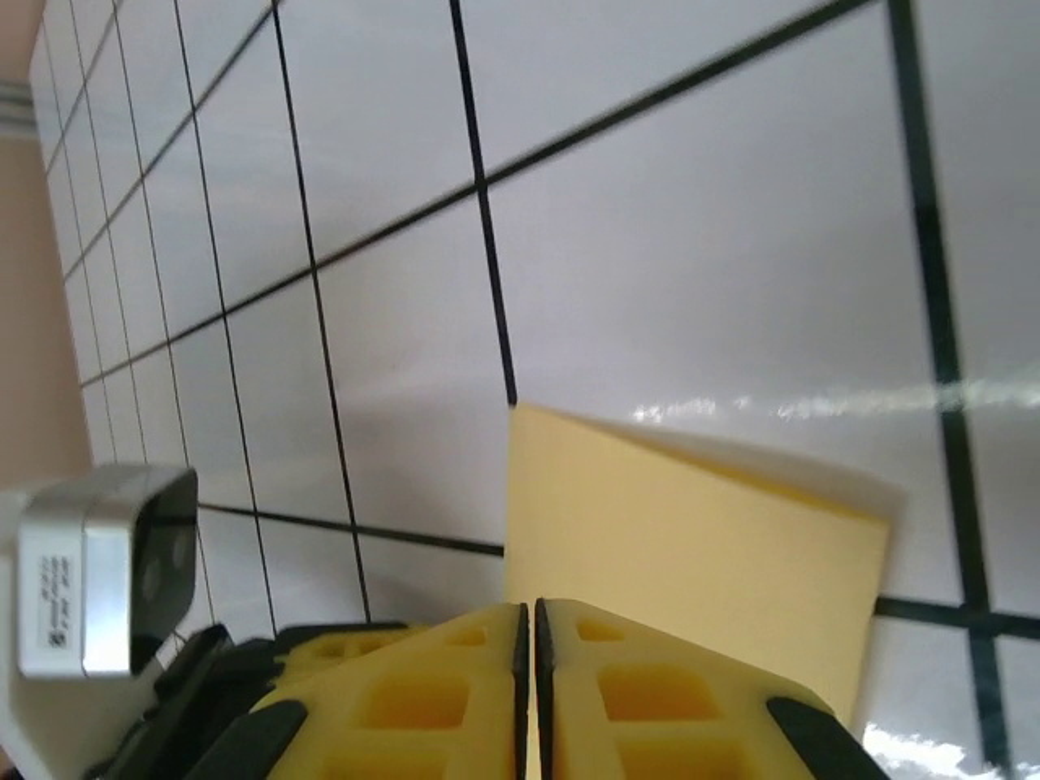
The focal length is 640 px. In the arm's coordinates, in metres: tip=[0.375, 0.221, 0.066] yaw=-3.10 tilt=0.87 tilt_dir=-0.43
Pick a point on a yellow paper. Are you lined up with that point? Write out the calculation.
Yellow paper: at (738, 561)
Spot straight below the gripper: (728, 543)
Error right in the image ~ 0.003 m
Error up in the image ~ -0.003 m
Image right, in the arm's axes = (cos(yaw), sin(yaw)) = (cos(-3.10), sin(-3.10)) = (-0.999, -0.042)
Image up, in the arm's axes = (-sin(yaw), cos(yaw)) = (0.042, -0.999)
Move = error right * image right + error up * image up = 0.003 * (-0.999, -0.042) + (-0.003) * (0.042, -0.999) = (-0.003, 0.003) m
Target = tip + move = (0.375, 0.221) + (-0.003, 0.003) = (0.372, 0.224) m
Distance to move = sqrt((-0.003)**2 + 0.003**2) = 0.004 m
Lined up (within 0.02 m)? 0.004 < 0.02, so yes
